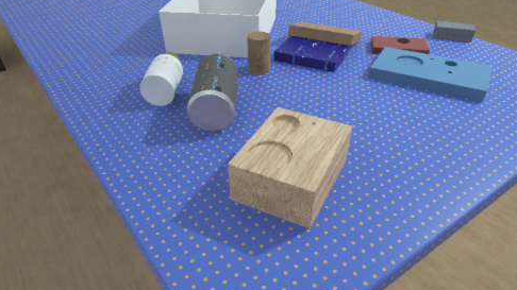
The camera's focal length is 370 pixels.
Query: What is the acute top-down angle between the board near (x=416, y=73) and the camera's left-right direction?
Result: 29 degrees
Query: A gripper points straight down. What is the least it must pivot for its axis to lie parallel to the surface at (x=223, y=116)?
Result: 0 degrees
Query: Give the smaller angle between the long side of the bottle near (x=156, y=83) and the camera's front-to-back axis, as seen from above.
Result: 2 degrees
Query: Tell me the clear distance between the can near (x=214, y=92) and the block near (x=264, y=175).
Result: 6 cm
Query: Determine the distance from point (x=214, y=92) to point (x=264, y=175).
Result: 17 cm
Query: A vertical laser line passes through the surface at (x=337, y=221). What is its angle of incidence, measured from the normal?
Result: 0 degrees
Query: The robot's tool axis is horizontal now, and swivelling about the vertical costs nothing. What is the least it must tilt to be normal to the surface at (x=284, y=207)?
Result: 0 degrees
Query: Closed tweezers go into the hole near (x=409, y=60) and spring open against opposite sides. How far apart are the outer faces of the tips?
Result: 4 cm
